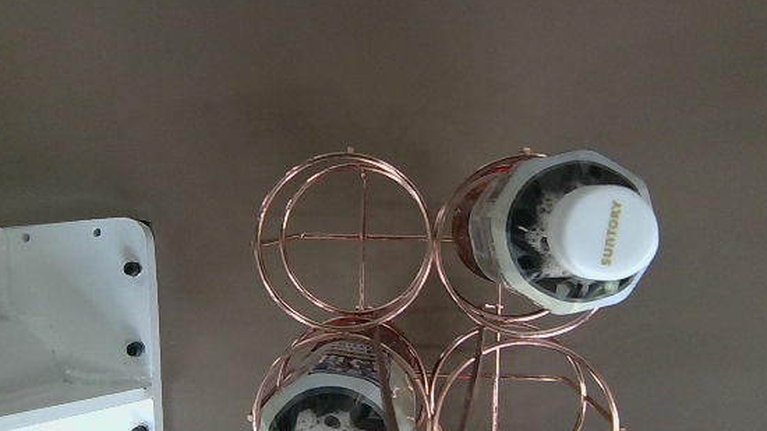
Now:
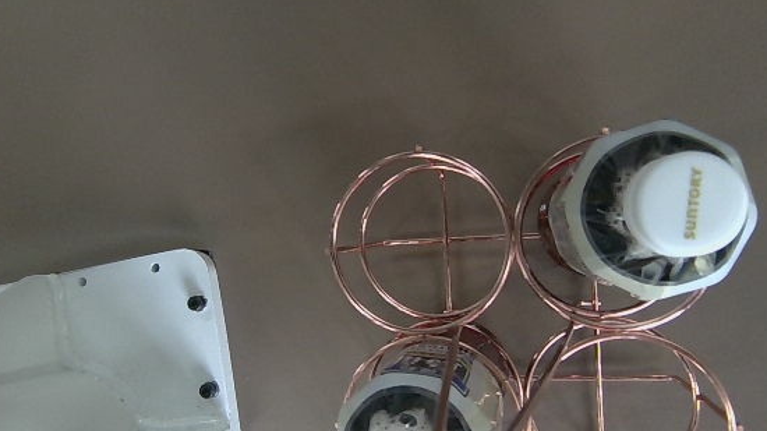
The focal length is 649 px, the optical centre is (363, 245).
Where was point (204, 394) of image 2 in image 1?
[130, 352]
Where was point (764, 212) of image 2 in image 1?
hidden
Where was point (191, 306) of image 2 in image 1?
[127, 271]
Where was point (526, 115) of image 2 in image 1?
[447, 132]
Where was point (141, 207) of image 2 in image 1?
[89, 174]
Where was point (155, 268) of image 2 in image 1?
[96, 232]
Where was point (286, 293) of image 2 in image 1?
[217, 268]
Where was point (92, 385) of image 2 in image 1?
[26, 335]
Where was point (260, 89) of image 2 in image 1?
[212, 78]
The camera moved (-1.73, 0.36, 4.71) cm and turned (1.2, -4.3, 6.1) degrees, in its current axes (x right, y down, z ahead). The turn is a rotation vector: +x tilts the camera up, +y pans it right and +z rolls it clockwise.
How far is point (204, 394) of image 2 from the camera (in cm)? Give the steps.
In image 1: (130, 352)
Lens distortion: small
With the camera's turn undone = (130, 352) rotated by (-1.2, 4.3, -6.1) degrees = (196, 385)
Parallax in y = 385 - 394 = -9 px, too small to triangulate
Depth by eye ≈ 43.7 cm
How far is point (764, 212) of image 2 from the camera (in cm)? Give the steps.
In image 1: hidden, so can't triangulate
Depth by eye ≈ 37.9 cm
